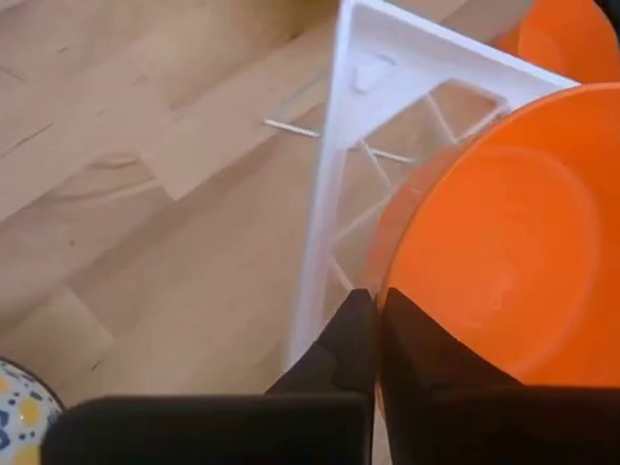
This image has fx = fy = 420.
Query: Based on this photo, what's the distance between pixel (423, 69) and pixel (389, 373) (centimetres)? Format: JSON
Result: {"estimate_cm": 12.6}
Query: i need the depth for pixel (142, 72)
Report lengths in centimetres. Format: JSON
Result: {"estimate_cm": 26.7}
Query: Pixel (554, 96) from pixel (142, 72), distance (centimetres)? Format: JSON
Result: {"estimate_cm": 24.1}
Query: What is the depth separation between pixel (389, 373) and pixel (106, 172), the farther of the two (centimetres)? Format: JSON
Result: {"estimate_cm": 17.7}
Query: How much distance separates the camera from pixel (485, 318) (centimetres)? Format: JSON
Result: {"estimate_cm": 15.1}
Query: How far away from the viewer does pixel (423, 69) sit (centimetres)? Format: JSON
Result: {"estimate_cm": 16.4}
